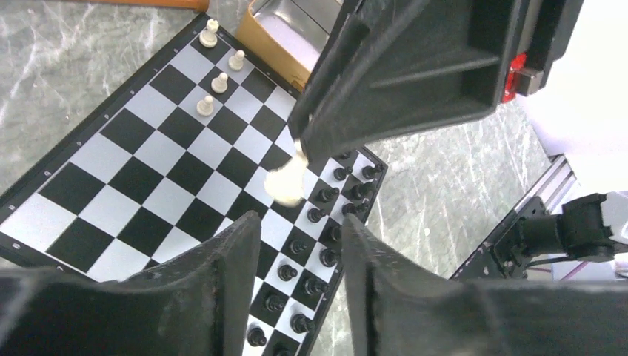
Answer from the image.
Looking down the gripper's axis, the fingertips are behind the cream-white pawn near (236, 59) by 226 millimetres.
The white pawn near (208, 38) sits 262 millimetres from the gripper's fingertips.
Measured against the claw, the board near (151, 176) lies left.
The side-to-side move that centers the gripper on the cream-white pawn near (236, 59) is 76 millimetres to the left.
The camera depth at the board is 277 millimetres.
